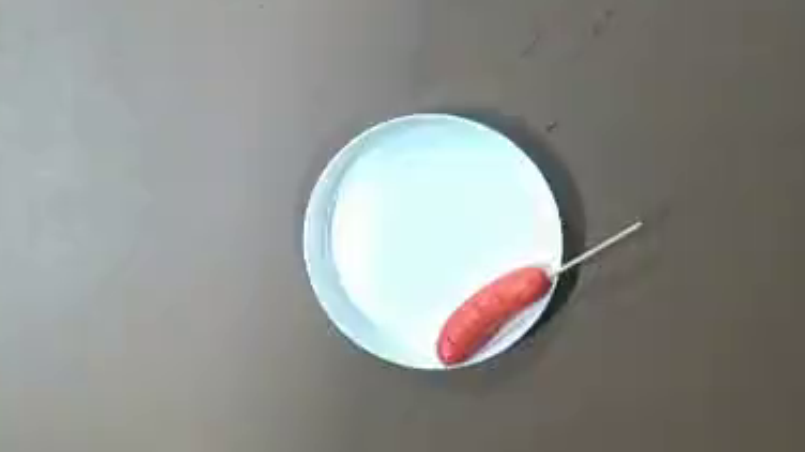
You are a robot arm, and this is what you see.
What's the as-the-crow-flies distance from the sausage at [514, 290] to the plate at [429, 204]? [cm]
My estimate is 8.6 cm.
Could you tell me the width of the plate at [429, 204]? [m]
It's about 0.179 m across.
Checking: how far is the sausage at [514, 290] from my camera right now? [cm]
I'd say 57.4 cm.
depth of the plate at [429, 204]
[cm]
About 59.2 cm from the camera.
